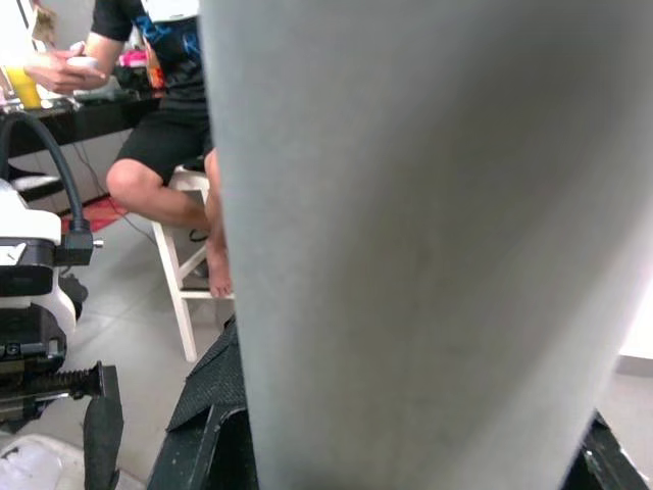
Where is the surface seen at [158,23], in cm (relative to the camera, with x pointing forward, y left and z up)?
(91.6, 37.4, 48.2)

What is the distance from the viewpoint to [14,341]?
0.685ft

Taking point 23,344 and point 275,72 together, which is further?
point 23,344

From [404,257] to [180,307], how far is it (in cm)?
122.1

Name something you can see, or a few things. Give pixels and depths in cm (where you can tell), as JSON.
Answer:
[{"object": "seated person", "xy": [153, 124]}, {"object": "white stool", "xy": [169, 260], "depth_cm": 106.5}]

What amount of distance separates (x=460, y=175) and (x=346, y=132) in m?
0.01

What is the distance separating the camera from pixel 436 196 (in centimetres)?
4.2

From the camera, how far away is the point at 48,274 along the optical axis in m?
0.19

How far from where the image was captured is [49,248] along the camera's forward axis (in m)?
0.20

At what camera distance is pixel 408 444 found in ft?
0.18

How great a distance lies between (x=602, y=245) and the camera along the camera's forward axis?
0.04m

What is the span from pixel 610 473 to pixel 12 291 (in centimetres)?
22.9

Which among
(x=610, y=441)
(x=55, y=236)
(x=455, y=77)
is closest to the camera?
(x=455, y=77)

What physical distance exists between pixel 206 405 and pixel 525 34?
0.06 meters

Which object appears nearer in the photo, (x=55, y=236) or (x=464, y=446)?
(x=464, y=446)

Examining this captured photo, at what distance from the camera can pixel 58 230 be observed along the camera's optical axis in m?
0.21

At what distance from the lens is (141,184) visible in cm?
93.9

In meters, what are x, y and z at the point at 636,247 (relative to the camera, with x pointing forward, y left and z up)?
(0.047, -0.035, -0.001)
